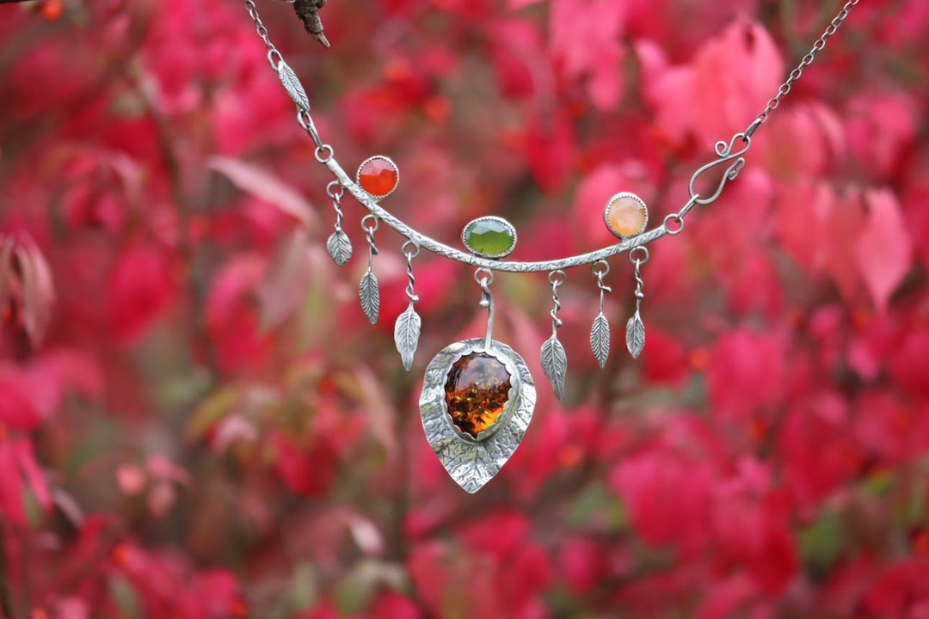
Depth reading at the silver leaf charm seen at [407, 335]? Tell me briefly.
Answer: Approximately 0.376 meters.
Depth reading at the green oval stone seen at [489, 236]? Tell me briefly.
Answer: Approximately 0.379 meters.
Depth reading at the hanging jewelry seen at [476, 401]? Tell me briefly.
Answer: Approximately 0.376 meters.
